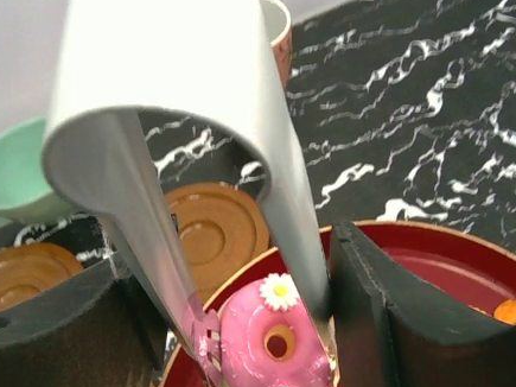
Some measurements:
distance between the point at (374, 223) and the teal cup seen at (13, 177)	294 mm
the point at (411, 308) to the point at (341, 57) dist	482 mm
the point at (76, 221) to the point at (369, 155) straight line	258 mm
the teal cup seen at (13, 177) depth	431 mm
